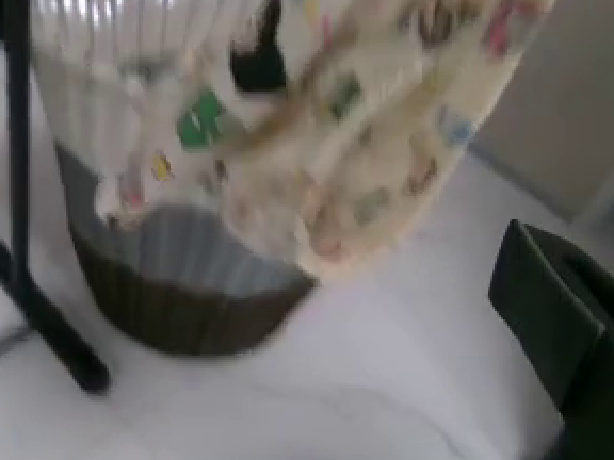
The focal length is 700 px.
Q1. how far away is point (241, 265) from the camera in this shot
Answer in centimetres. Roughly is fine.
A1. 83 cm

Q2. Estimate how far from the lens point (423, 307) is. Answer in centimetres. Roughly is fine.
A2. 121 cm

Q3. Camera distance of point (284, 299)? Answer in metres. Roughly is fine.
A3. 0.95 m

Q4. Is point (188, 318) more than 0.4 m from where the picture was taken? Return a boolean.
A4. true

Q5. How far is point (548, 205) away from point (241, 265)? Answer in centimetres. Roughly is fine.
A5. 87 cm

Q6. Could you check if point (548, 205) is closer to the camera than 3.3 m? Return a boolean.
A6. true

